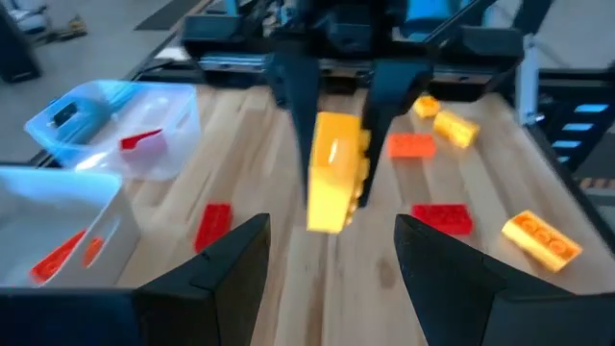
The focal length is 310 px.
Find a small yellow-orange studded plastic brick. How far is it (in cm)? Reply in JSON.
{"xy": [526, 230], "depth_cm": 34.3}
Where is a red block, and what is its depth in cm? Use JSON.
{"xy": [447, 217], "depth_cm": 35.9}
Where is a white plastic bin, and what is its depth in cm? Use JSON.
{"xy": [59, 202], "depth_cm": 36.9}
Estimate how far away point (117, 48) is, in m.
3.090
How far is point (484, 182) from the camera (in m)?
0.429
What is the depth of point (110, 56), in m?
2.959
